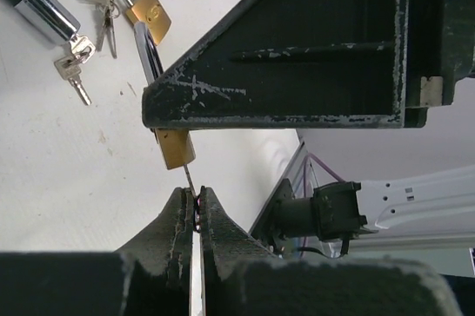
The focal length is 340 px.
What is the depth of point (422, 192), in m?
0.413
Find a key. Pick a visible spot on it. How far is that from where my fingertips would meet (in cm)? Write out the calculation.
Where the fingertips would meet: pixel (197, 194), depth ≈ 14.9 cm
Key: pixel (68, 67), depth ≈ 26.5 cm
Ahead = object depth - fingertip depth = 26.5 - 14.9 = 11.6 cm
Right of the fingertips ≈ -10.1 cm
Down from the fingertips ≈ -8.6 cm
Total distance = √(ahead² + right² + down²) = √(11.6² + (-10.1)² + (-8.6)²) = 17.6 cm
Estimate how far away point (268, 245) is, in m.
0.517
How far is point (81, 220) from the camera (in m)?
0.252
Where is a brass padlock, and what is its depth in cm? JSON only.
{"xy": [145, 9], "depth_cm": 34.8}
